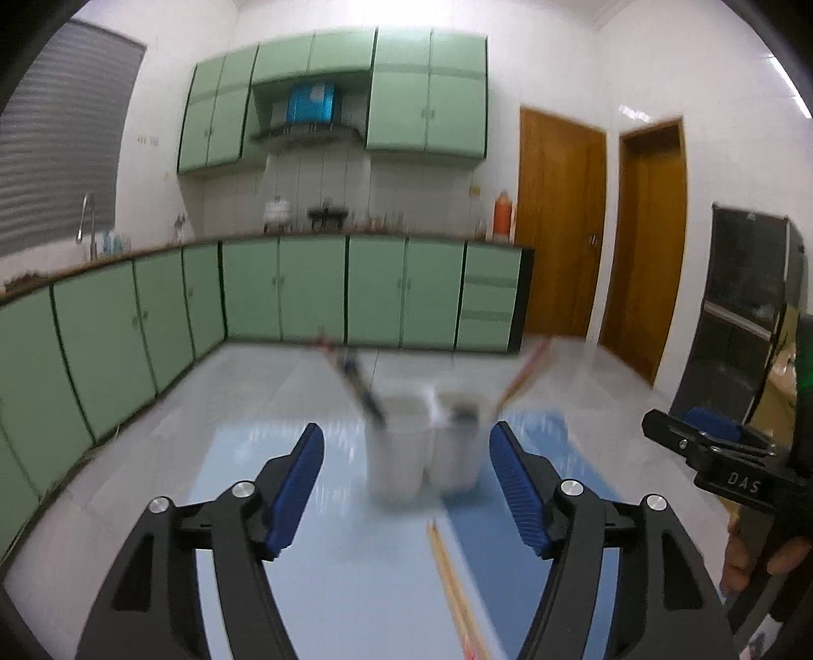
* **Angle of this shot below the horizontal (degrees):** 18
